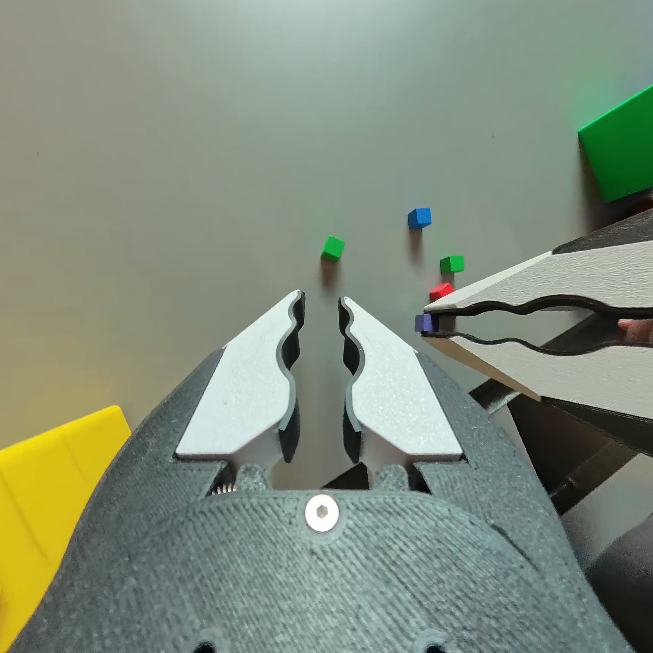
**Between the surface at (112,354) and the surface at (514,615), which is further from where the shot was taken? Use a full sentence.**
Between the surface at (514,615) and the surface at (112,354), the object deeper in the scene is the surface at (112,354).

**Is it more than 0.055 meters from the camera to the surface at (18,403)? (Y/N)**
Y.

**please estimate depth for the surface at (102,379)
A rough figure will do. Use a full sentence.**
The camera is separated from the surface at (102,379) by 0.14 meters.

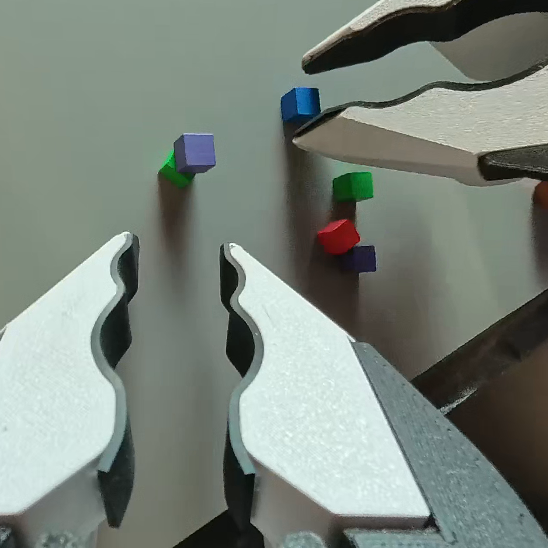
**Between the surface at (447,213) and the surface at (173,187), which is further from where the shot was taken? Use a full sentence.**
Between the surface at (173,187) and the surface at (447,213), the object deeper in the scene is the surface at (447,213).

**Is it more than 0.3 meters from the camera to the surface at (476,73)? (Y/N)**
N.

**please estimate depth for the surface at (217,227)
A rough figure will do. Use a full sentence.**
The camera is separated from the surface at (217,227) by 0.17 meters.

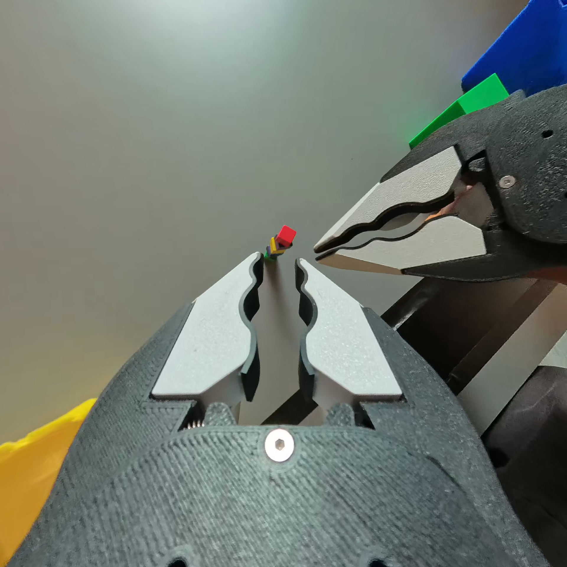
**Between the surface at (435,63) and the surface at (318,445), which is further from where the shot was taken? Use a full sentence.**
Between the surface at (318,445) and the surface at (435,63), the object deeper in the scene is the surface at (435,63).

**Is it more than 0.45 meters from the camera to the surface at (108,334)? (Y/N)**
N.

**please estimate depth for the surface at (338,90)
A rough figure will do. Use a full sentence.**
The camera is separated from the surface at (338,90) by 0.26 meters.

